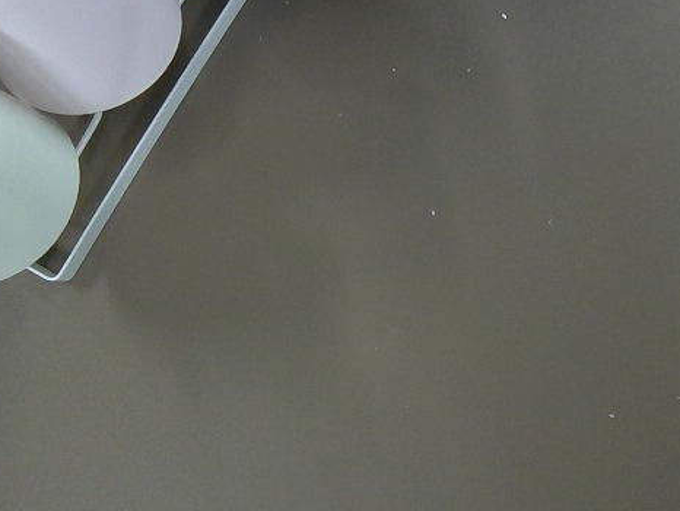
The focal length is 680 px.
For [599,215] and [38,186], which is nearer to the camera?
[38,186]

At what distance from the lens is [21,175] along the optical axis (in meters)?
0.245

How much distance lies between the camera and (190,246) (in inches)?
13.89

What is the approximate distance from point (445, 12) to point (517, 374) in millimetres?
191

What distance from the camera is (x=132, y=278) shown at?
13.94 inches

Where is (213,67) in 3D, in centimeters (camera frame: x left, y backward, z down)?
(6.6, -35.7, -9.8)

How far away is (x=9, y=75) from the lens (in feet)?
0.836

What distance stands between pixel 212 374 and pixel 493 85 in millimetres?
206

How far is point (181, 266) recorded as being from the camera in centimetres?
35.3

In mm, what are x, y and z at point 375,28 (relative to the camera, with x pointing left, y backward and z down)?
(-19, -352, -120)

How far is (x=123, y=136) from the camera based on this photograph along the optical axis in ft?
1.166

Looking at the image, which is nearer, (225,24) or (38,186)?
(38,186)

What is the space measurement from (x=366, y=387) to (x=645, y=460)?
0.143 metres

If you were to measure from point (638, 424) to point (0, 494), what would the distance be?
0.317 metres

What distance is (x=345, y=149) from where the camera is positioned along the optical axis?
35.0cm

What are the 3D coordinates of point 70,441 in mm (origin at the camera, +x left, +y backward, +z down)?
(133, -351, 92)

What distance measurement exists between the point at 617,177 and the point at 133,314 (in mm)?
257

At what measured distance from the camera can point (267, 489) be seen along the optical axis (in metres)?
0.343

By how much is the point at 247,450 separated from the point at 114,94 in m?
0.182

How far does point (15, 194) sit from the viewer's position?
245 millimetres

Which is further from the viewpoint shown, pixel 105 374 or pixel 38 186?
pixel 105 374
